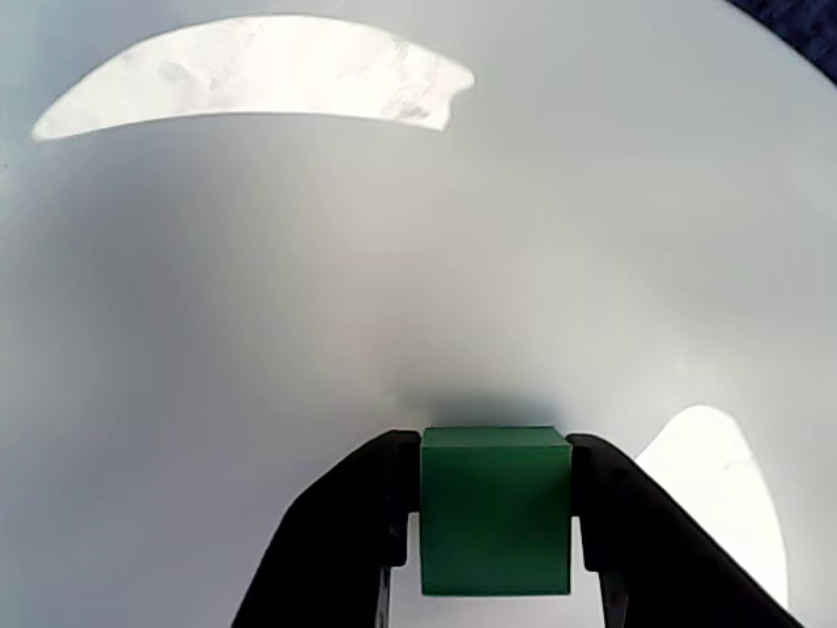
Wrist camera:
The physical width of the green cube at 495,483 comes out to 0.9 inches.
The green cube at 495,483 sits 4.4 inches from the camera.
